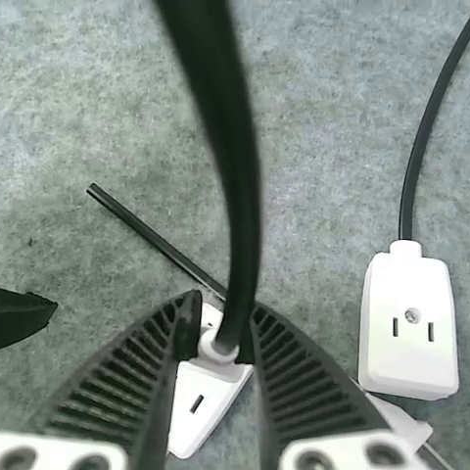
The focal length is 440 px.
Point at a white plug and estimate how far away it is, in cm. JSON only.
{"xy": [408, 350], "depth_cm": 15.1}
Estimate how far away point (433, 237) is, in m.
0.19
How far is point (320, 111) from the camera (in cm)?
21.0
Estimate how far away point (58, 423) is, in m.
0.08
